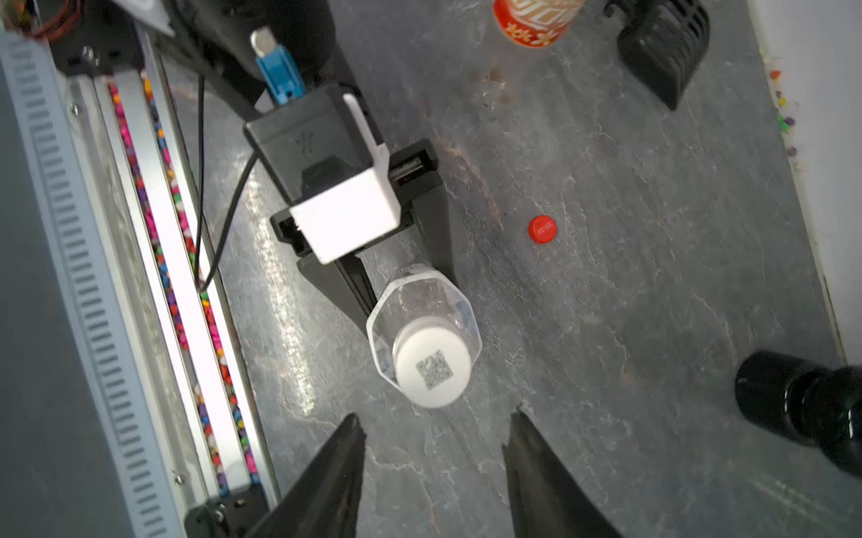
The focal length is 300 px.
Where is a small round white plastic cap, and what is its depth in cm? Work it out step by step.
Pixel: (429, 350)
Edge pixels: (394, 365), (470, 358)
Size in the image = √((470 − 394)² + (365 − 358)²) = 76 px
Physical size ≈ 2.9 cm
Depth = focal length × physical size ÷ size in the image = 300 × 2.9 ÷ 76 = 11.4 cm
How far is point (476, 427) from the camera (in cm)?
33.2
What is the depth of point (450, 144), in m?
0.338
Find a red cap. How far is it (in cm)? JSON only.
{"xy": [543, 227], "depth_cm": 33.6}
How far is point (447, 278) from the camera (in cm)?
18.2
